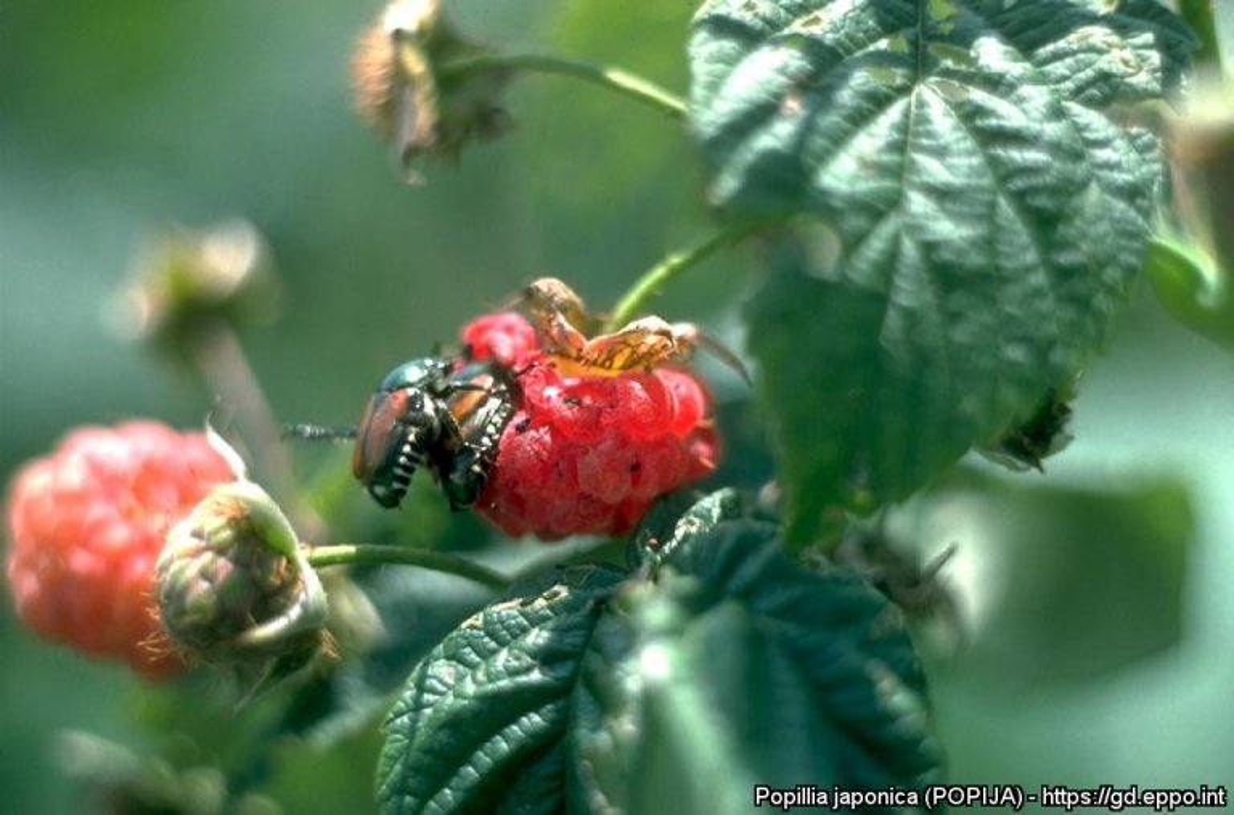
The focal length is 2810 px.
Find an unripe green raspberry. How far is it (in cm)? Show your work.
Position in the image: (241, 585)
Edges: (201, 502), (283, 674)
Span in pixels = √((283 - 201)² + (674 - 502)²) = 191 px
Actual span ≈ 1.3 cm
Distance from the camera = focal length · actual span / span in pixels = 2810 · 1.3 / 191 = 19.1 cm
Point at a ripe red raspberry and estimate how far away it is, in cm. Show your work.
Position in the image: (588, 441)
Edges: (508, 425), (710, 466)
Span in pixels = √((710 - 508)² + (466 - 425)²) = 206 px
Actual span ≈ 1.5 cm
Distance from the camera = focal length · actual span / span in pixels = 2810 · 1.5 / 206 = 20.5 cm
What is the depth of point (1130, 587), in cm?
26.3
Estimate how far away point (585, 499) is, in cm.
19.8
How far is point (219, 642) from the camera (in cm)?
19.7
